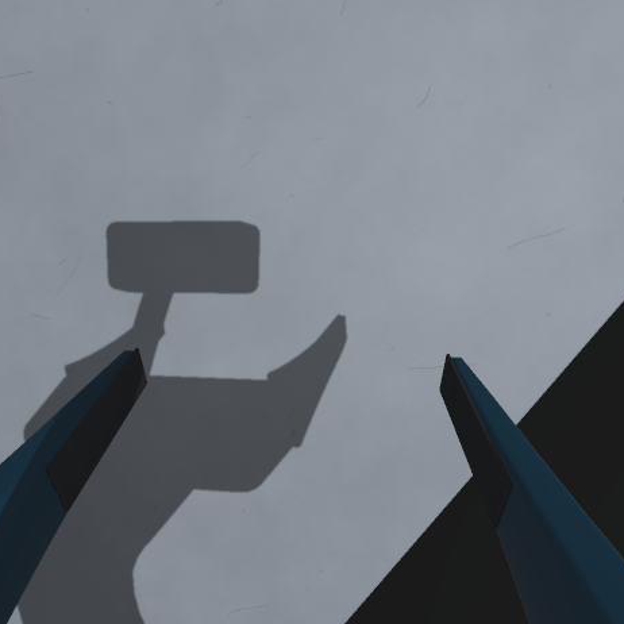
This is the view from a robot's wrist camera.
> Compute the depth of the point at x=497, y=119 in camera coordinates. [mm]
171 mm
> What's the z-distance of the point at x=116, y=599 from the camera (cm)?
25.2 cm
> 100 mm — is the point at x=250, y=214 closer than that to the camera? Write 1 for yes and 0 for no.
0
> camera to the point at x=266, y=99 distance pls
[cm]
17.6 cm
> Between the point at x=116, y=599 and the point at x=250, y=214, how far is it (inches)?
10.2 in
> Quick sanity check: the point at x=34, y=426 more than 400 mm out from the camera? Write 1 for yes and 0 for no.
0
